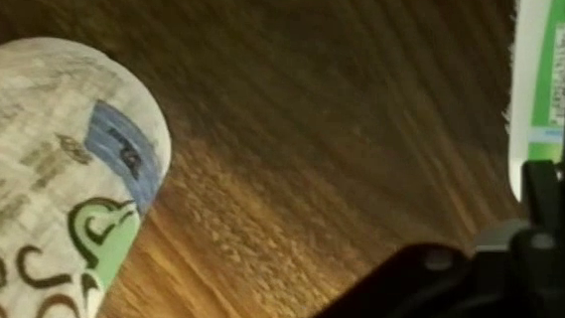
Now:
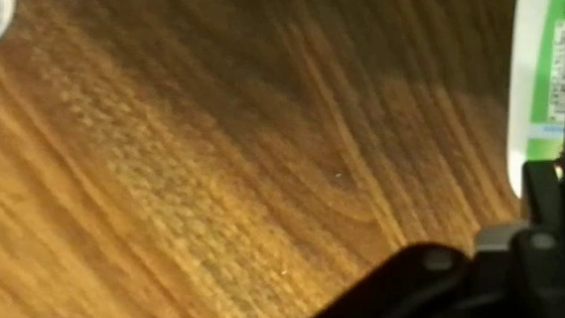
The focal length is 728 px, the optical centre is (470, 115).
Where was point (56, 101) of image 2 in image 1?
[207, 241]
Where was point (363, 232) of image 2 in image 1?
out of view
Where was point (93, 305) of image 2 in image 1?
out of view
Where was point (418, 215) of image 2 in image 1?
out of view
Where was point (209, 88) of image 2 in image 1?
[353, 223]
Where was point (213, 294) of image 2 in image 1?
out of view
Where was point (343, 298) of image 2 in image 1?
on the gripper
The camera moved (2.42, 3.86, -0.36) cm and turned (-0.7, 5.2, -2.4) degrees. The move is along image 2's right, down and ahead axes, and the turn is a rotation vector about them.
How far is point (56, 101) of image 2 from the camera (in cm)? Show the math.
Match in image 1: (207, 241)
Lens distortion: small
Corrected for the turn = (207, 241) rotated by (0.7, -5.2, 2.4) degrees = (125, 224)
Disparity in y = 224 - 101 = 123 px
Pixels from centre = 224 - 115 = 109 px
Depth = (focal length × move down - pixels from centre × move ahead) / disparity = (728 × 3.86 - 109 × (-0.36)) / 123 = (2810.08 - (-39.24)) / 123 = 2849.32 / 123 = 23.2 cm
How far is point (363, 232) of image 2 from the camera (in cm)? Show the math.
Match in image 1: out of view, so can't triangulate
Depth ≈ 26.7 cm
